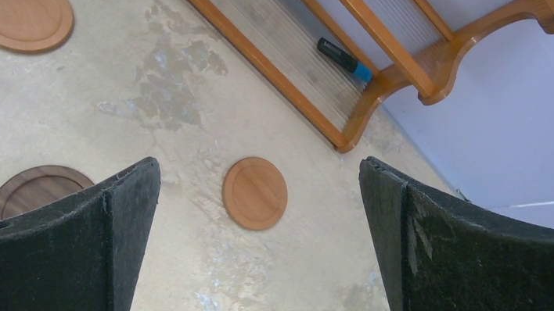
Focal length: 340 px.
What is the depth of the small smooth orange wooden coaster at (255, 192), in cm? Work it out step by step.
True size ≈ 9.1 cm
Edge pixels: (255, 156), (255, 230)
Size in the image = 230 - 156 = 74 px
Depth = focal length * true size / size in the image = 340 * 9.1 / 74 = 41.8 cm
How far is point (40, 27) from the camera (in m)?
0.346
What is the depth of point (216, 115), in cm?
42.9
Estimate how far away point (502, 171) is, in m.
0.602
